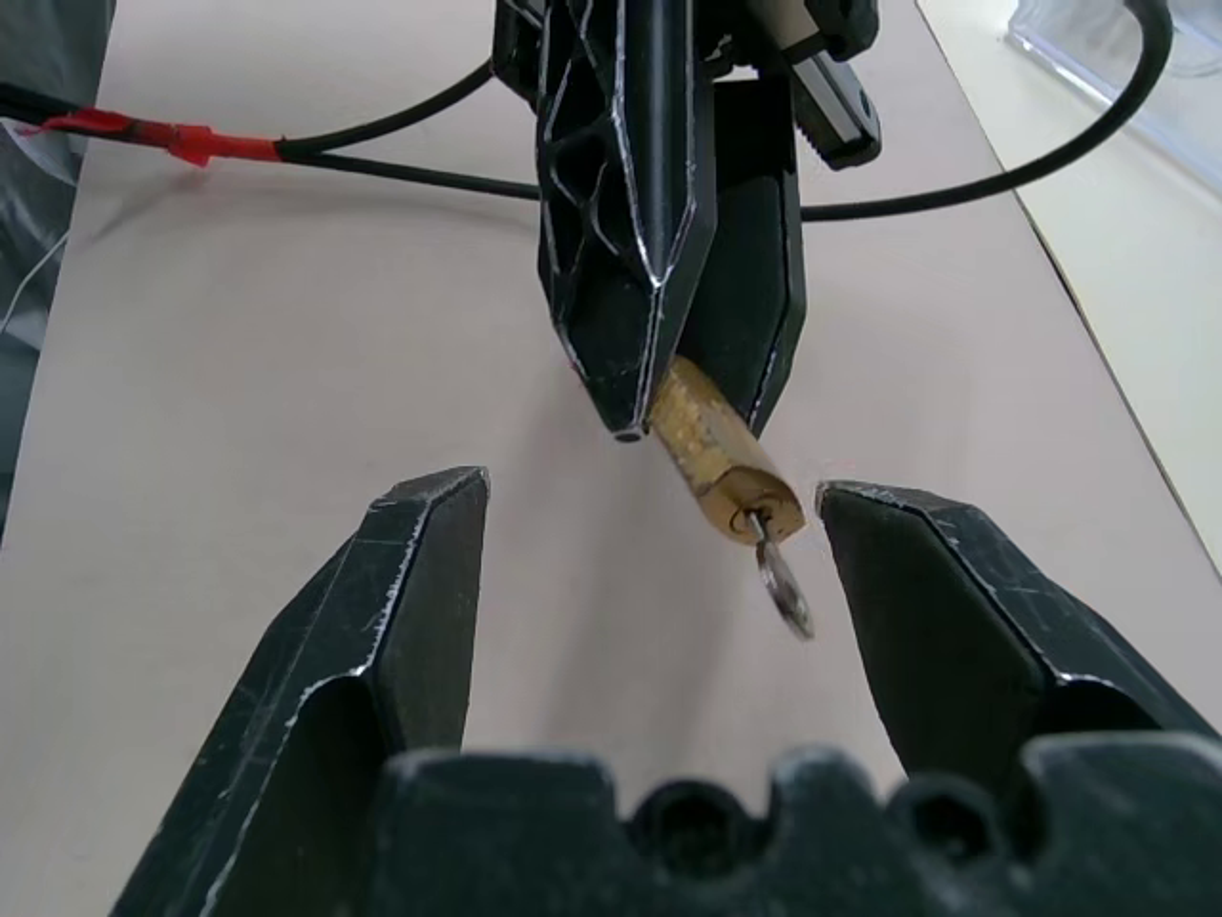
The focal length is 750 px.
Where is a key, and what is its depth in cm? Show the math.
Pixel: (722, 463)
Edge pixels: (711, 521), (778, 473)
Size in the image = √((778 − 711)² + (521 − 473)²) = 82 px
Physical size ≈ 1.2 cm
Depth = focal length × physical size ÷ size in the image = 750 × 1.2 ÷ 82 = 11.0 cm
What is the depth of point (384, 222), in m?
0.242
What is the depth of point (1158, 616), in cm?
23.3
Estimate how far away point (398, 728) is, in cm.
6.4
